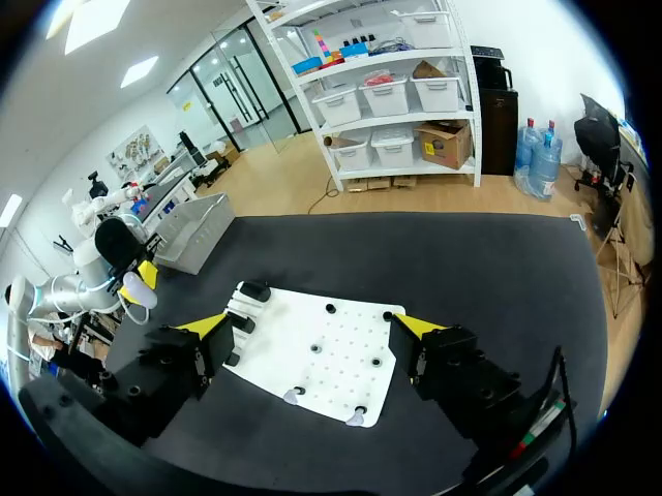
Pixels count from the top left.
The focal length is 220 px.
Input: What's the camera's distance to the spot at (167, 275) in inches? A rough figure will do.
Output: 22 in
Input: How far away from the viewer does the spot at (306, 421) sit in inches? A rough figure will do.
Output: 8 in
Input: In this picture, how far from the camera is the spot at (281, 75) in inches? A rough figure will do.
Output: 107 in
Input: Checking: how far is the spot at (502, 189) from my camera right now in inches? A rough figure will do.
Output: 46 in
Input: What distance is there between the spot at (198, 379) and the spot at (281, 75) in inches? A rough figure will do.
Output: 150 in
